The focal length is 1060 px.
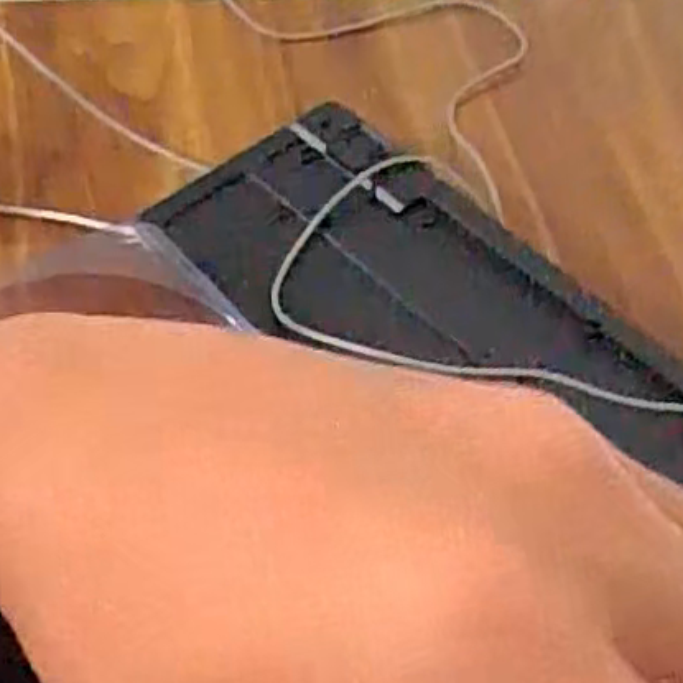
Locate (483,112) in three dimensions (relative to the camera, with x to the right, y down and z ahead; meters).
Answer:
(0.078, -0.125, 0.599)

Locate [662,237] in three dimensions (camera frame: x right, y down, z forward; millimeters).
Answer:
(165, -52, 557)

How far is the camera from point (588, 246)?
0.567m

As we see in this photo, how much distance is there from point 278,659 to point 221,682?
0.40 inches

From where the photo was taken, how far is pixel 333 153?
51.4cm

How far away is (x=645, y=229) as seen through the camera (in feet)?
1.835

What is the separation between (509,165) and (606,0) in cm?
16.1

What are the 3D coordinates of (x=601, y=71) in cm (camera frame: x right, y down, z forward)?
(14.9, -15.3, 62.9)

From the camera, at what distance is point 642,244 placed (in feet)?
1.835

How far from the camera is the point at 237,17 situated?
0.611m

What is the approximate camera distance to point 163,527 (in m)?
0.143

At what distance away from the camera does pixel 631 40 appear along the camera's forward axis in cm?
63.1

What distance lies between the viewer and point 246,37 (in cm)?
62.0

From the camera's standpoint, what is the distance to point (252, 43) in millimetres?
627
